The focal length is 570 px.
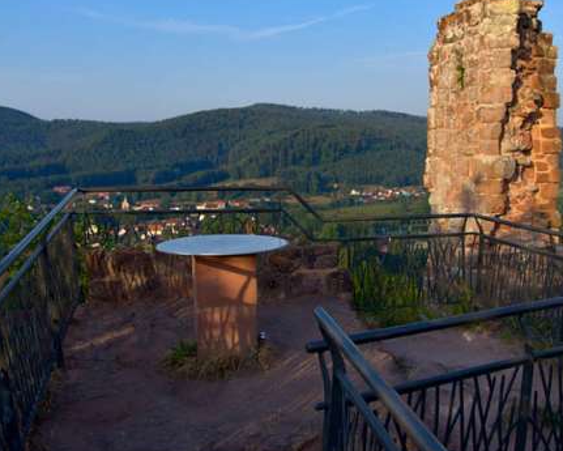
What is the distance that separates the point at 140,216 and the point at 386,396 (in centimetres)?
574

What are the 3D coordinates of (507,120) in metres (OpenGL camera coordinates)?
(2.98, 1.37, -7.13)

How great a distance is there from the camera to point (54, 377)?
464 cm

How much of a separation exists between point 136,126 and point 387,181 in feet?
75.4

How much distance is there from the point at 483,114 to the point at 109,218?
4781mm

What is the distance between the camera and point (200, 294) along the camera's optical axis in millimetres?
4704

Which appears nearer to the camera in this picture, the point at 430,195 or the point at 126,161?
the point at 430,195

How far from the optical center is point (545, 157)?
7.31 meters

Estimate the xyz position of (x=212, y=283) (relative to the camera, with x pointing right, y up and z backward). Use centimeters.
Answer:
(-53, -45, -469)

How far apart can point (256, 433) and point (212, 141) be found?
45.2 m

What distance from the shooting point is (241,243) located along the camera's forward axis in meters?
4.72

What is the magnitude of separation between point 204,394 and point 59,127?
192ft

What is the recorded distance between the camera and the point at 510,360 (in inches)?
105

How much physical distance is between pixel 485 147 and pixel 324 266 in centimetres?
261

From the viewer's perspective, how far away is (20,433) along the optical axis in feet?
11.1

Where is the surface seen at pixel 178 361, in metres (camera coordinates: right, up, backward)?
(-0.81, -1.09, -4.88)

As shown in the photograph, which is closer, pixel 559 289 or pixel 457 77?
pixel 559 289

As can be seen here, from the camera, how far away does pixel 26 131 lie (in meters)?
56.1

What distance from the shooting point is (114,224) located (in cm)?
686

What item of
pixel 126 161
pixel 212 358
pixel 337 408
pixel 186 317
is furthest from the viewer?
pixel 126 161

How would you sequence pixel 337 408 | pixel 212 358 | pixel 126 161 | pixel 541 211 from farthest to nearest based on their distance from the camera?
pixel 126 161
pixel 541 211
pixel 212 358
pixel 337 408

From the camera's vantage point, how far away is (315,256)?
6.92 metres

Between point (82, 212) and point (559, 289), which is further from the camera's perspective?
point (82, 212)
